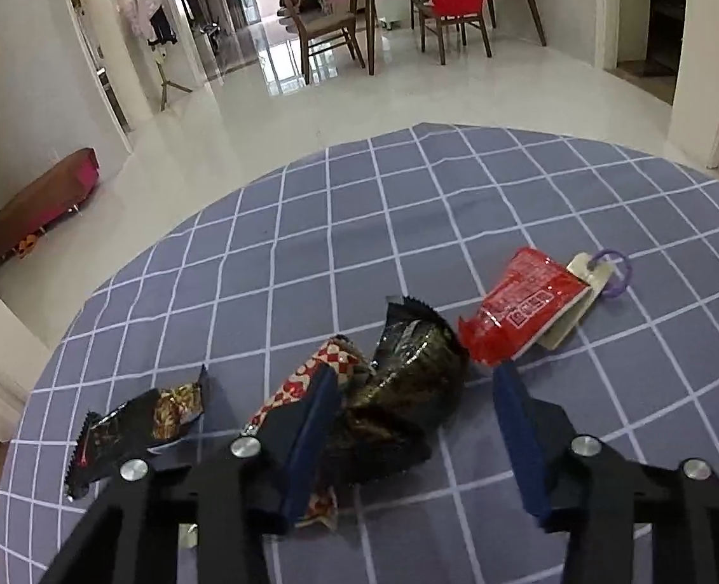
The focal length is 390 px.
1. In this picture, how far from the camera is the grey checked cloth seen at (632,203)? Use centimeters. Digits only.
17.8
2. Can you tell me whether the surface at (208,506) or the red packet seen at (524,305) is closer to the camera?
surface at (208,506)
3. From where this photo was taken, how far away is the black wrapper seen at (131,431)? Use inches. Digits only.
5.5
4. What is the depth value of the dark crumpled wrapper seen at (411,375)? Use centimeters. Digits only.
12.6
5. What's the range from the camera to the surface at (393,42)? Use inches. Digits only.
115.0
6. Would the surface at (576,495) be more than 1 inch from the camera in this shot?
yep
